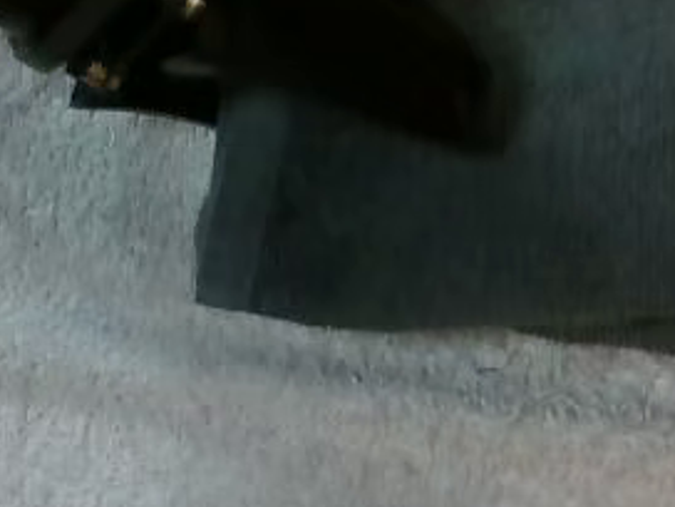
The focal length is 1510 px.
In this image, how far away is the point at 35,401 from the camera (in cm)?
43.4

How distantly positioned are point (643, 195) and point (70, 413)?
173 mm

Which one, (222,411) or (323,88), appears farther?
(222,411)

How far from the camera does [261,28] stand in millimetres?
327

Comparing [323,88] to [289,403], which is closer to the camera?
[323,88]

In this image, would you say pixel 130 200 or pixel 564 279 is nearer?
pixel 564 279

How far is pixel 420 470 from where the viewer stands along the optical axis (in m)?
0.388

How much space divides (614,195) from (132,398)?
0.147m

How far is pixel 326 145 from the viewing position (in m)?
0.400

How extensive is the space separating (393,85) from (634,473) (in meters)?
0.111

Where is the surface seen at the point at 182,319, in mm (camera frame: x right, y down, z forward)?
(-43, 18, 422)

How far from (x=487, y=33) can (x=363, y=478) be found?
0.120 m

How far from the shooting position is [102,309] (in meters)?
0.432

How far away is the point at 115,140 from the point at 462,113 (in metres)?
0.120

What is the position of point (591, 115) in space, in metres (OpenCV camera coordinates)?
(0.063, -0.034, 0.375)

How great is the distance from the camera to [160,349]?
1.388 feet

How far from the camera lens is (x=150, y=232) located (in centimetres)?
43.2

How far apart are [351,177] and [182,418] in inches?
3.25

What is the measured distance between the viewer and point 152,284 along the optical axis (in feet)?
1.404

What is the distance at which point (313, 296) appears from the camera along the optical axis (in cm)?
39.8

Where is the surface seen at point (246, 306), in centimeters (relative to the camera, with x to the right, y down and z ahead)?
(-2.4, 1.4, 40.6)
